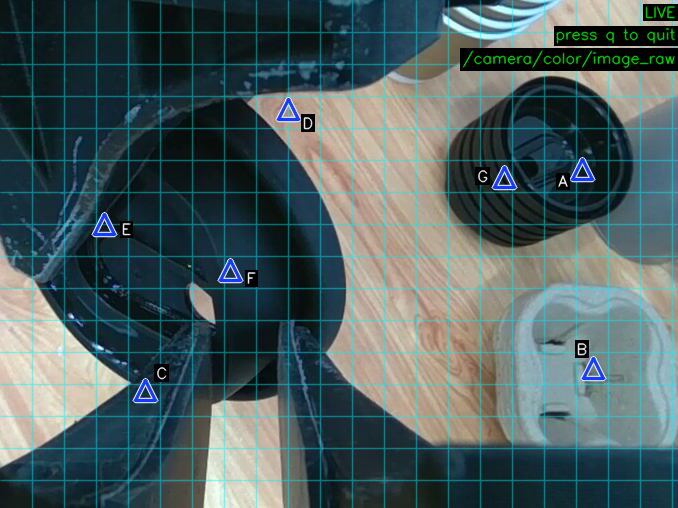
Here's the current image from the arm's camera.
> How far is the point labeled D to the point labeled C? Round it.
0.37 m
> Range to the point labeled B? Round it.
0.46 m
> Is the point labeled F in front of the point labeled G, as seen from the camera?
yes
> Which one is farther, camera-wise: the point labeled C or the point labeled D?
the point labeled D
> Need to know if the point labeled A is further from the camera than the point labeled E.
yes
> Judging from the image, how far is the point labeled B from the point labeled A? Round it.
0.13 m
